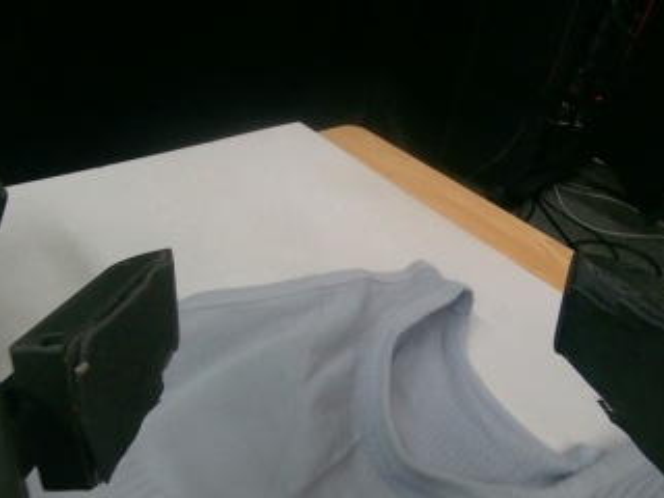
(1) From where this photo was taken, how far away is the point at x=75, y=264 in metres?
Solution: 0.34
(2) Looking at this photo, would you say the point at x=550, y=463 is nearer to the camera than the point at x=505, y=160?
Solution: yep
(3) Of the point at x=333, y=216 and the point at x=453, y=154, which lies nearer to the camera?
Solution: point at x=333, y=216
(4) Which one's nearer, the point at x=453, y=169 or the point at x=386, y=384?
Solution: point at x=386, y=384
